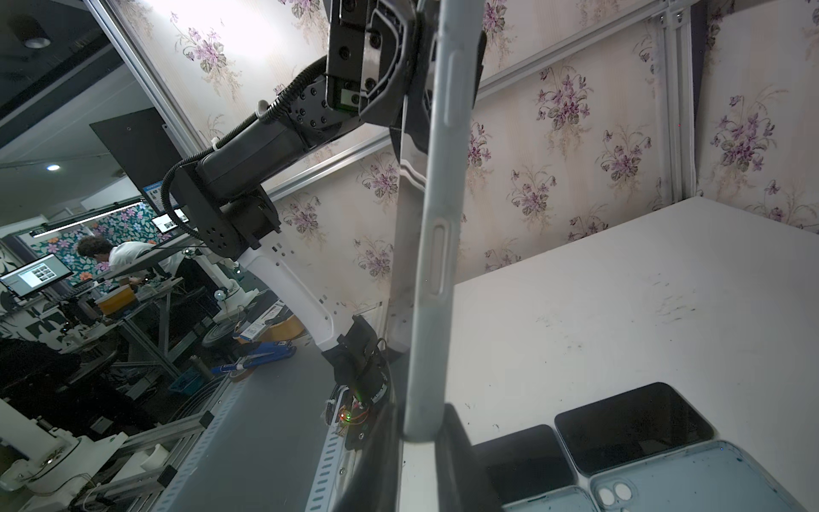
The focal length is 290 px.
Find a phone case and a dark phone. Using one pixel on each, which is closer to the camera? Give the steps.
Phone case: at (706, 477), depth: about 28.2 cm
Dark phone: at (644, 422), depth: about 33.6 cm
Depths: 28.2 < 33.6
Closer to the camera: phone case
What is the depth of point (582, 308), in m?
0.52
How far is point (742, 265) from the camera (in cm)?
46.1
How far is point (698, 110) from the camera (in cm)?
63.1
